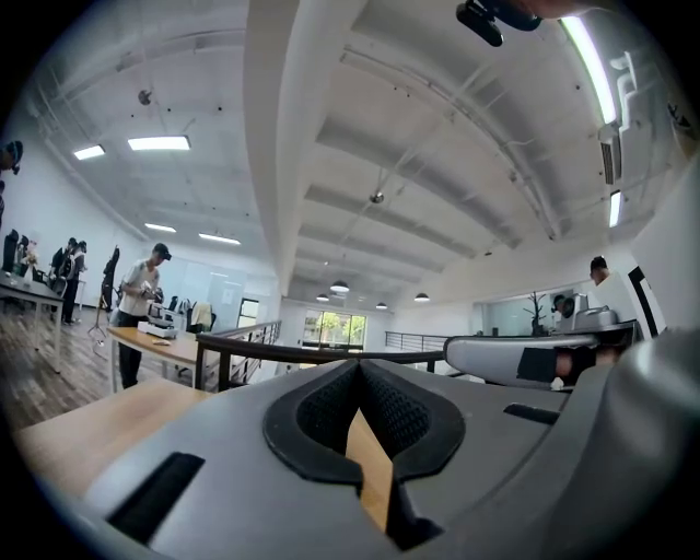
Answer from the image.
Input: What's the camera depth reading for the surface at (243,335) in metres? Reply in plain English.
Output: Relative to the camera, the surface at (243,335) sits at a depth of 1.36 m.
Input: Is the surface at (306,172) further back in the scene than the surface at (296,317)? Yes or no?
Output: no
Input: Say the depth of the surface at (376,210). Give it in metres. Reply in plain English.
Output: As far as I can tell, the surface at (376,210) is 3.61 m from the camera.
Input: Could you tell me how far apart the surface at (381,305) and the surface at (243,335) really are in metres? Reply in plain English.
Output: The vector from the surface at (381,305) to the surface at (243,335) has a length of 5.62 m.
